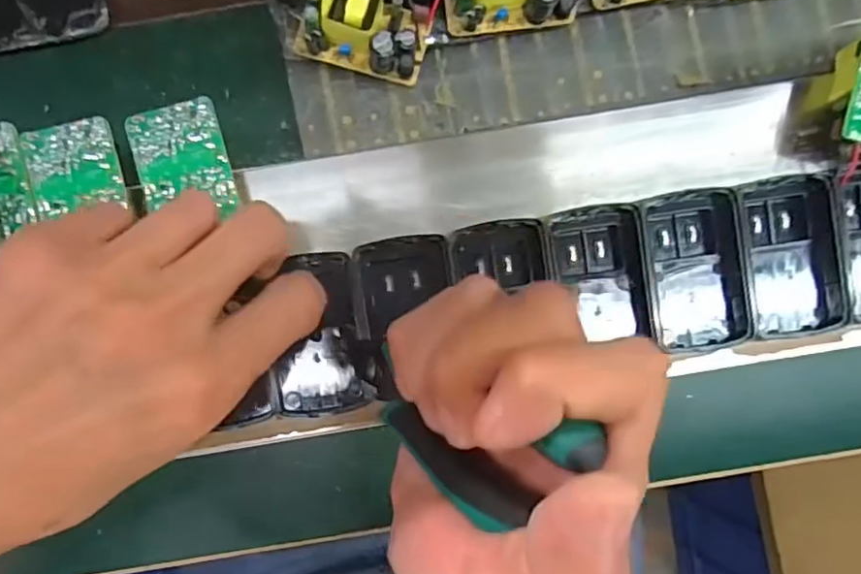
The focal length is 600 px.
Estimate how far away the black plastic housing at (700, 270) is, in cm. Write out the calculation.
Edge pixels: (685, 192), (706, 351)
Physical size ≈ 7.3 cm
Size in pixels = √((706 - 685)² + (351 - 192)²) = 160 px
Distance from the camera = focal length × physical size / size in pixels = 600 × 7.3 / 160 = 27.4 cm
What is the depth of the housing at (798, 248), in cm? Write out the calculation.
Edge pixels: (781, 179), (801, 336)
Physical size ≈ 7.2 cm
Size in pixels = √((801 - 781)² + (336 - 179)²) = 158 px
Distance from the camera = focal length × physical size / size in pixels = 600 × 7.2 / 158 = 27.3 cm
